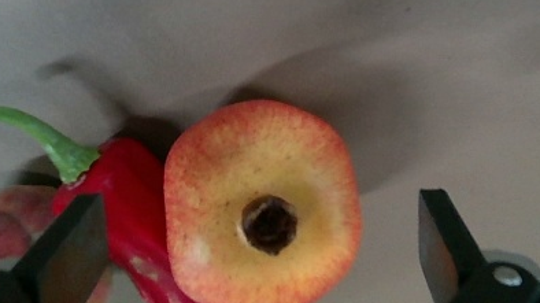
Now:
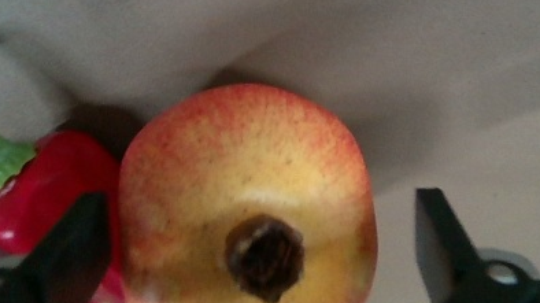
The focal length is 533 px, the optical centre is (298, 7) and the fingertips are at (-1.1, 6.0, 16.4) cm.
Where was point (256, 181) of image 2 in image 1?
[264, 171]
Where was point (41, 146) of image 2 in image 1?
[103, 149]
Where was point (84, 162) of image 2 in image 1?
[135, 161]
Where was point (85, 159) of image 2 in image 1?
[136, 159]
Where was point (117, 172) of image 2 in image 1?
[161, 166]
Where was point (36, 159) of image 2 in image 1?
[100, 159]
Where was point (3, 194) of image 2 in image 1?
[77, 185]
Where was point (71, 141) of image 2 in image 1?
[125, 146]
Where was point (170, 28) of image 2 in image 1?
[201, 56]
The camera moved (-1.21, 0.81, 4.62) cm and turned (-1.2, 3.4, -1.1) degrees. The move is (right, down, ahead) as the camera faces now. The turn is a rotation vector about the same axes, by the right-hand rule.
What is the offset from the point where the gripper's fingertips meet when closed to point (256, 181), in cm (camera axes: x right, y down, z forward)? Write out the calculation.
In image 1: (264, 171)
Lens distortion: small
Without the rotation = (264, 171) rotated by (1.2, -3.4, 1.1) degrees = (229, 159)
Shift in x = 229 - 256 = -27 px
Pixels from centre = 229 - 298 = -69 px
Depth = (focal length × move right - pixels from centre × move ahead) / shift = (533 × (-1.21) - (-69) × 4.62) / (-27) = (-644.93 - (-318.78)) / (-27) = -326.15 / (-27) = 12.1 cm
Right of the camera = (x - centre x) × depth / focal length = (256 - 298) × 12.1 / 533 = -1.0 cm
Down from the camera = (y - centre y) × depth / focal length = (181 - 7) × 12.1 / 533 = 4.0 cm
From the fingertips = (right, down, depth) - fingertips = (-1.0, 4.0, 12.1) - (-1.1, 6.0, 16.4) = (0.1, -2.0, -4.3) cm
Between the fingers? no
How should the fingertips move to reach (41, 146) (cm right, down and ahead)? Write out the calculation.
In image 1: (103, 149)
Lens distortion: small
Without the rotation = (103, 149) rotated by (1.2, -3.4, 1.1) degrees = (65, 136)
Shift in x = 65 - 41 = 24 px
Pixels from centre = 65 - 298 = -233 px
Depth = (focal length × move right - pixels from centre × move ahead) / shift = (533 × (-1.21) - (-233) × 4.62) / 24 = (-644.93 - (-1076.46)) / 24 = 431.53 / 24 = 18.0 cm
Right of the camera = (x - centre x) × depth / focal length = (41 - 298) × 18.0 / 533 = -8.7 cm
Down from the camera = (y - centre y) × depth / focal length = (146 - 7) × 18.0 / 533 = 4.7 cm
From the fingertips = (right, down, depth) - fingertips = (-8.7, 4.7, 18.0) - (-1.1, 6.0, 16.4) = (-7.6, -1.3, 1.6) cm
Between the fingers? no
